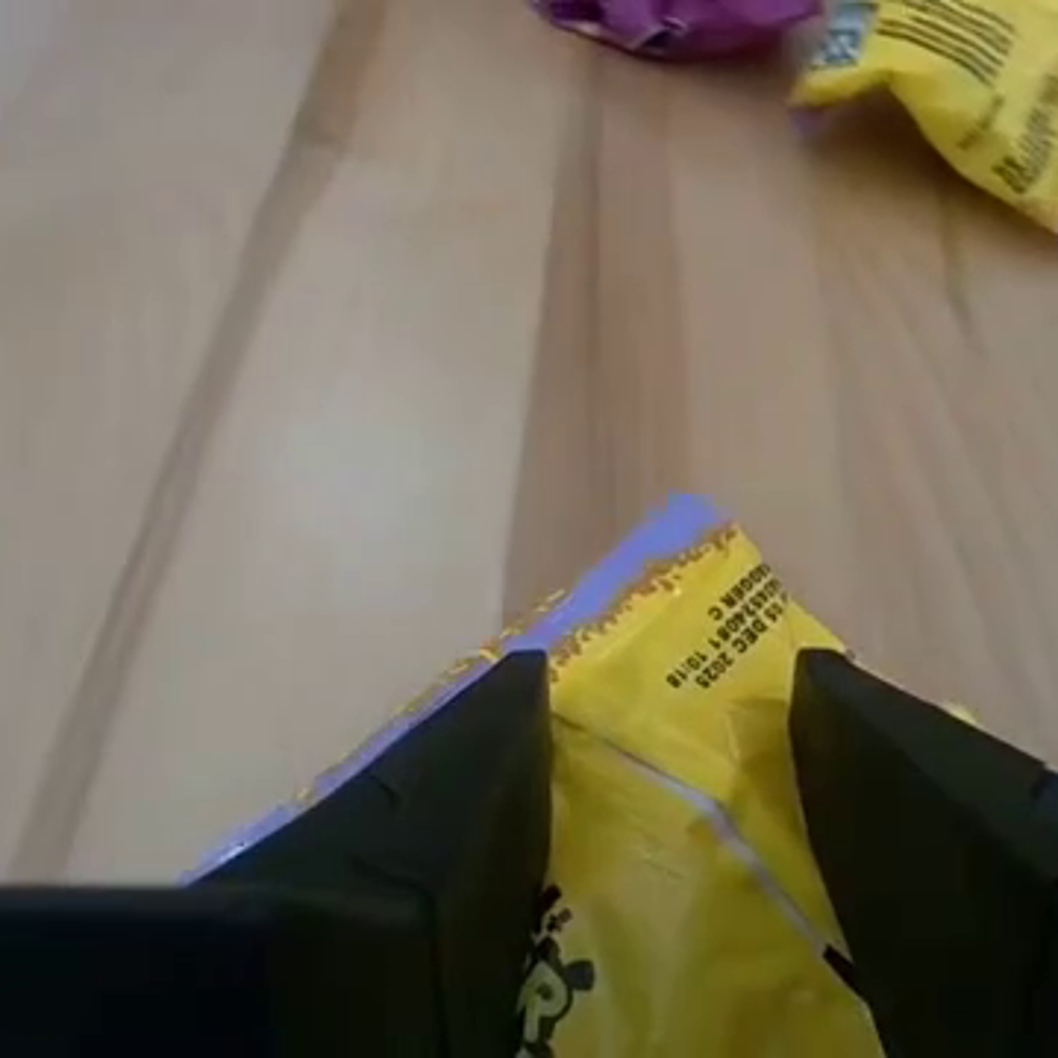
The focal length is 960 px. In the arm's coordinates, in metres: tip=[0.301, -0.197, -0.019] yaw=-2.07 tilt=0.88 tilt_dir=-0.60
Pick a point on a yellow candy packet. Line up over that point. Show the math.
Yellow candy packet: pixel (659, 692)
Where the gripper would land: (669, 705)
Error right in the image ≈ -0.002 m
Error up in the image ≈ -0.001 m
Image right, in the arm's axes = (cos(yaw), sin(yaw)) = (cos(-2.07), sin(-2.07)) = (-0.479, -0.878)
Image up, in the arm's axes = (-sin(yaw), cos(yaw)) = (0.878, -0.479)
Move = error right · image right + error up · image up = -0.002 · (-0.479, -0.878) + (-0.001) · (0.878, -0.479) = (0.000, 0.002) m
Goal = tip + move = (0.301, -0.197) + (0.000, 0.002) = (0.301, -0.195) m
Length of the move = √(0.000² + 0.002²) = 0.002 m
Lined up to begin with (within 0.02 m)? 0.002 < 0.02, so yes
